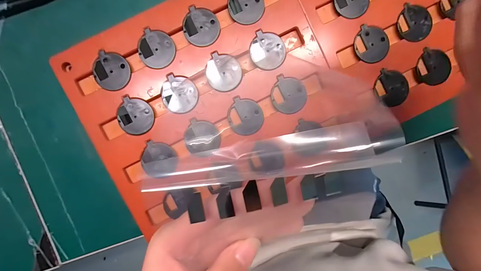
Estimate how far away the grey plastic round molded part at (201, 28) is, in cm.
17.1
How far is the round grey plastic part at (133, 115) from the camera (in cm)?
17.2
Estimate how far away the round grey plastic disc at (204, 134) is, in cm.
17.7
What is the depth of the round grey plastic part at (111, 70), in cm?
17.0
